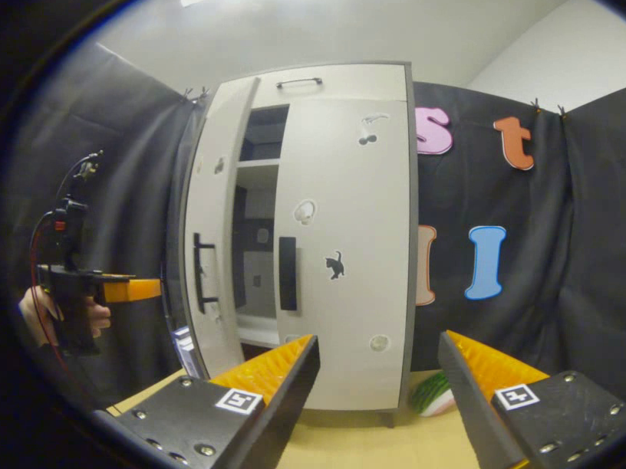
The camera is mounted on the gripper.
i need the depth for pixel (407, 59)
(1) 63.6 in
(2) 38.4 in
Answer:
(1) 63.6 in
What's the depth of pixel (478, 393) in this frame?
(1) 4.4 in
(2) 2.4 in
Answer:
(2) 2.4 in
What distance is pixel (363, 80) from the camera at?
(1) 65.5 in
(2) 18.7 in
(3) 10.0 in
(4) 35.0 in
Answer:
(2) 18.7 in
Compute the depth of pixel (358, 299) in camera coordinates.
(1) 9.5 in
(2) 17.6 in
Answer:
(2) 17.6 in
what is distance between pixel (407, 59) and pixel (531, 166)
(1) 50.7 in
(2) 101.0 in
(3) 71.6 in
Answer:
(3) 71.6 in
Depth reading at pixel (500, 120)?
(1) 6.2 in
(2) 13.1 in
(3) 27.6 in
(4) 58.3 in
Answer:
(3) 27.6 in
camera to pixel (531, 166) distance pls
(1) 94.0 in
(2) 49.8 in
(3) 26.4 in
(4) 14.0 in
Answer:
(3) 26.4 in
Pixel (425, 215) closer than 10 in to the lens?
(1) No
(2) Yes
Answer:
(1) No
